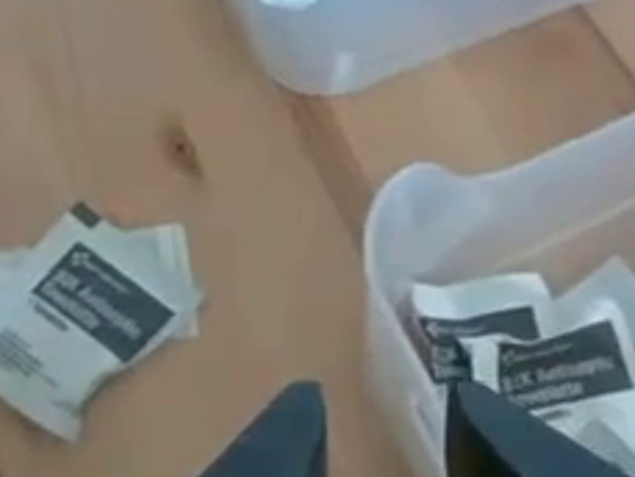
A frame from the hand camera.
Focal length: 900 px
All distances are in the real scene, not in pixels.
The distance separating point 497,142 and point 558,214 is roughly 3.0cm.
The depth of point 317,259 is 26.6cm.
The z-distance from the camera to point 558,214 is 27.7cm.
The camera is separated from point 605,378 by 24.0cm.
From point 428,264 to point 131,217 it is 8.8cm.
